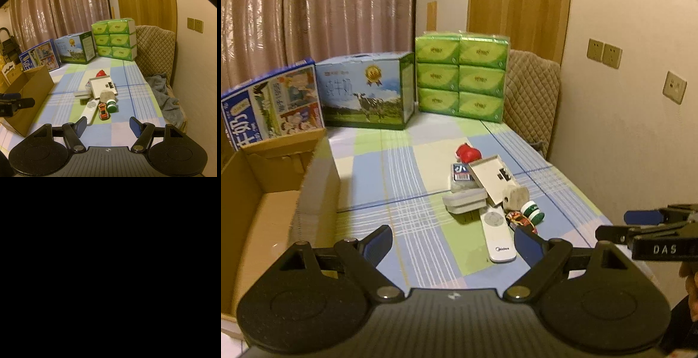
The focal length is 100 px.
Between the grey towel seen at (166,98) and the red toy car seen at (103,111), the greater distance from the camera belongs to the grey towel.
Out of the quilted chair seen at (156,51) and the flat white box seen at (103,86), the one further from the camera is the quilted chair.
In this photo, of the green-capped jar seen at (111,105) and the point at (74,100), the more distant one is the point at (74,100).
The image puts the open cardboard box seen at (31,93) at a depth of 33.7 centimetres.
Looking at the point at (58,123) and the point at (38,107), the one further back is the point at (38,107).
